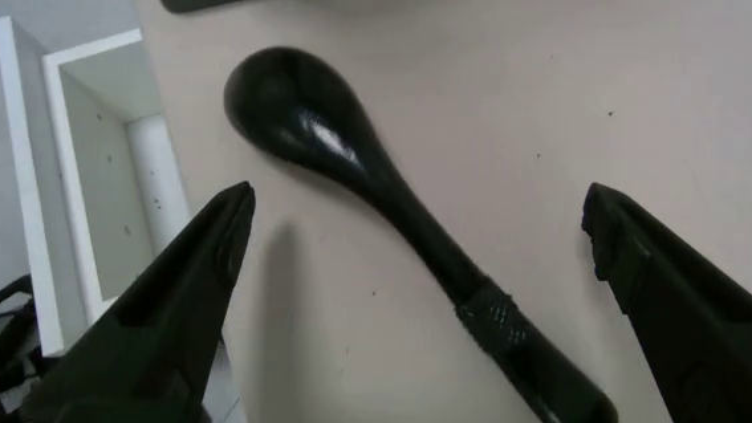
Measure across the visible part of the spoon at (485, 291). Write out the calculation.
True size ≈ 15.8 cm
Edges: (244, 60), (617, 417)
Size in pixels = √((617 − 244)² + (417 − 60)²) = 516 px
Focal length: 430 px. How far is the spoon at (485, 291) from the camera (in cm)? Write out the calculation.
Distance from the camera = focal length × true size / size in pixels = 430 × 15.8 / 516 = 13.2 cm
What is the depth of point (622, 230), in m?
0.103
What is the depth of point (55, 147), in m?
0.457
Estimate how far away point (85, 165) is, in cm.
47.3
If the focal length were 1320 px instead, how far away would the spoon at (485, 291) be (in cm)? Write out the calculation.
Distance from the camera = focal length × true size / size in pixels = 1320 × 15.8 / 516 = 40.4 cm
